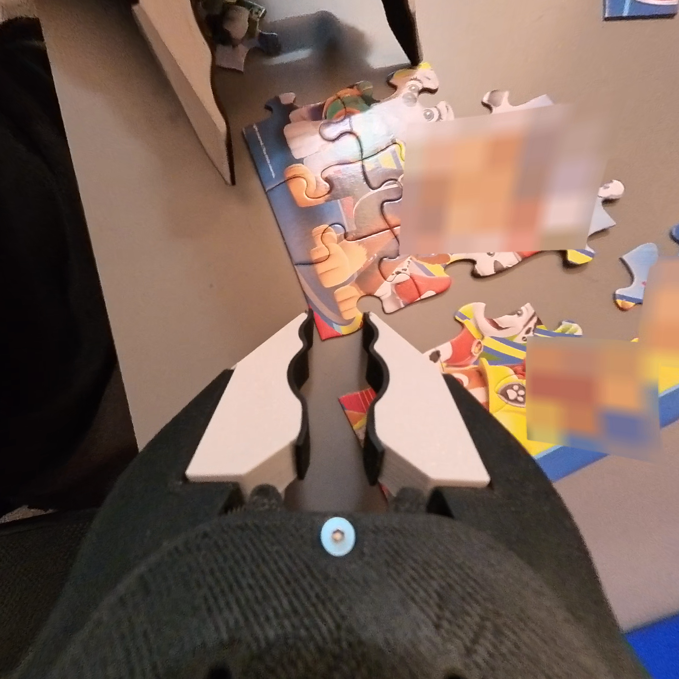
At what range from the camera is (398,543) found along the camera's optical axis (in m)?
0.05

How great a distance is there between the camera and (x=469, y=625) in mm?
41

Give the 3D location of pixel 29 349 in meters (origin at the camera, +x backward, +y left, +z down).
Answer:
(-0.184, 0.200, 0.006)

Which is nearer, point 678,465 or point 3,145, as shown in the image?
point 678,465

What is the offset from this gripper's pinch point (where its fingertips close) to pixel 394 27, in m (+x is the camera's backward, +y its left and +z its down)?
(-0.004, -0.030, -0.157)

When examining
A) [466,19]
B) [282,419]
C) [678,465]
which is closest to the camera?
[282,419]

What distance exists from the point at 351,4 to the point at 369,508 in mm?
294

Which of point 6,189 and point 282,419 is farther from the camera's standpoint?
point 6,189

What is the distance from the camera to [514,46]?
0.17 m

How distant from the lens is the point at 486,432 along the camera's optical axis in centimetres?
7.3

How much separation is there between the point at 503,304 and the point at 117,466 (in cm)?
30.6

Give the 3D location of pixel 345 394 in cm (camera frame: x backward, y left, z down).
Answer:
(-15.3, -0.3, 3.0)

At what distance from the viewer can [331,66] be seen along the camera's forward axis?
6.73 inches

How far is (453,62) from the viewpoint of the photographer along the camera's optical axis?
0.17 m

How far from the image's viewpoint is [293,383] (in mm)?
94

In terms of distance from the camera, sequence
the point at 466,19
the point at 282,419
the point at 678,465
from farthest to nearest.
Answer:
the point at 466,19 > the point at 678,465 > the point at 282,419

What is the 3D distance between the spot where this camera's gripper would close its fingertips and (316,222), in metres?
0.06

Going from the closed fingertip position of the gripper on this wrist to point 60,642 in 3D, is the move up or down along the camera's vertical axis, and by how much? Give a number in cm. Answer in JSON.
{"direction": "down", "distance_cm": 5.9}

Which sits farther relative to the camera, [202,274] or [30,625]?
[30,625]

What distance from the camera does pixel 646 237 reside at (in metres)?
0.16

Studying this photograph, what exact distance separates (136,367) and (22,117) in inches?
8.48

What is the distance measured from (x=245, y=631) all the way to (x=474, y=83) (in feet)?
0.83

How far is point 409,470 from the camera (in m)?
0.07

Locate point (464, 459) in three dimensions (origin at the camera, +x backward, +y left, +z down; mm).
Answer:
(-67, -29, 28)

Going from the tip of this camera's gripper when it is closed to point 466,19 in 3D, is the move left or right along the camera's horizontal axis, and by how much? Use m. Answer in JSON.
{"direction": "right", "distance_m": 0.078}

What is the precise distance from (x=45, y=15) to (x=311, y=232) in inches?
8.43

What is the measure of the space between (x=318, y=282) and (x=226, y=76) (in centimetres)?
13.8
